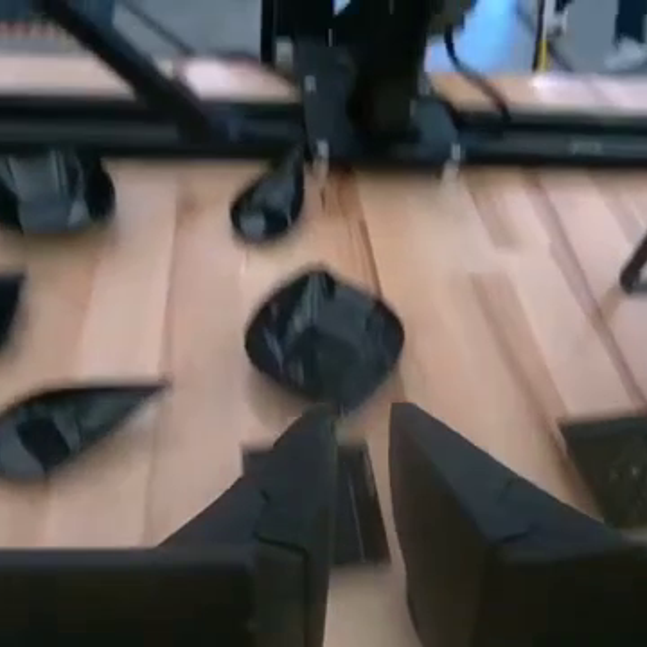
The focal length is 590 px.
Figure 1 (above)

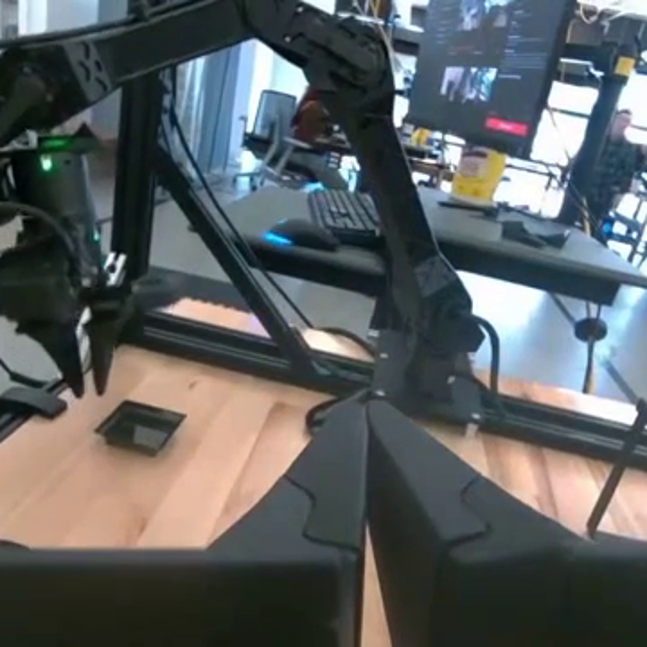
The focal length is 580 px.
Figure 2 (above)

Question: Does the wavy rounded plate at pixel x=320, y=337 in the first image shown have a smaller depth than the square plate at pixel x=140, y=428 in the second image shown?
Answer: yes

